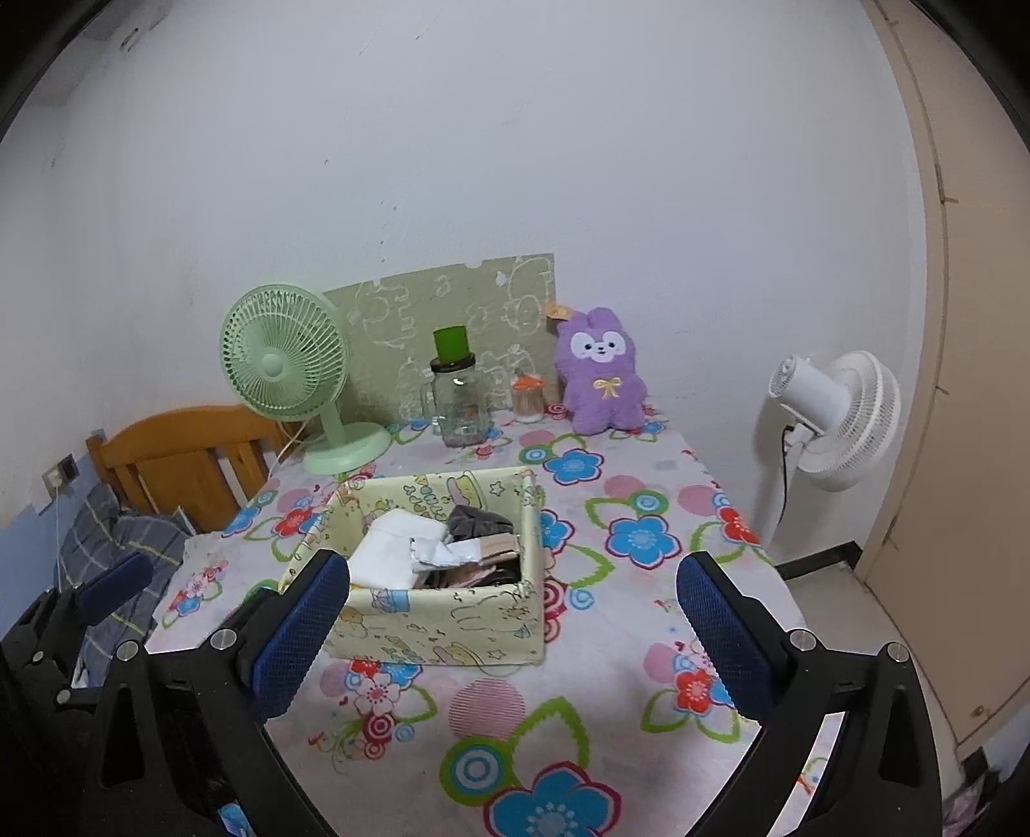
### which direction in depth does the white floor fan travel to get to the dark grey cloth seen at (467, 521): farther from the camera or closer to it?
Closer.

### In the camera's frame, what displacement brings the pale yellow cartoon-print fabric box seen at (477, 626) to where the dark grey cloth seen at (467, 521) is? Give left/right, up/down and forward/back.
0.016 metres to the left, 0.055 metres up, 0.095 metres forward.

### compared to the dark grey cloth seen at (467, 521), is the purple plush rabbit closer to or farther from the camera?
Farther.

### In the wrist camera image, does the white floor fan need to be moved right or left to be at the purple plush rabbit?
Left.

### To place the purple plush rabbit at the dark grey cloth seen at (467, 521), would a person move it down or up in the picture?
Down.

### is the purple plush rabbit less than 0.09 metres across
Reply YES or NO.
NO.

